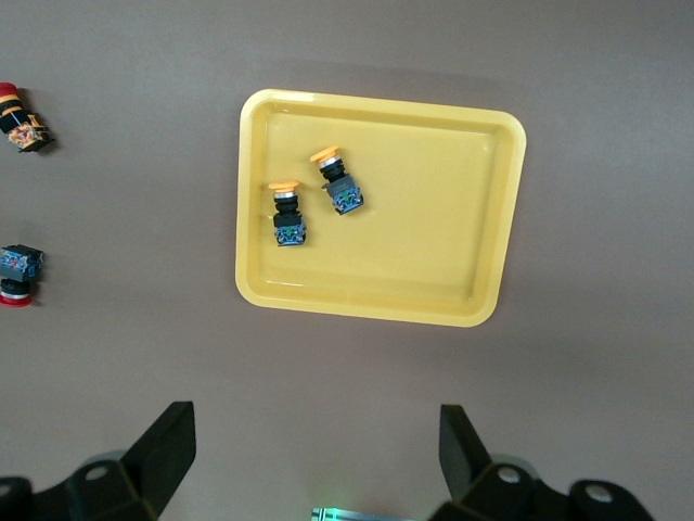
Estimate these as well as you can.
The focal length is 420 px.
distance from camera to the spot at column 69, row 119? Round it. Roughly 52 cm.
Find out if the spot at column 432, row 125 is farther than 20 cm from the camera yep
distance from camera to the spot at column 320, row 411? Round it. Around 60 cm.
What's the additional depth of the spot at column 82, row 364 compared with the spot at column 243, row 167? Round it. by 11 cm
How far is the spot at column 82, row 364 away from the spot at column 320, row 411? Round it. roughly 35 cm
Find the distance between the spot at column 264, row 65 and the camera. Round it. Roughly 50 cm from the viewpoint.
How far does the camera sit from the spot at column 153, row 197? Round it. 54 cm or so.
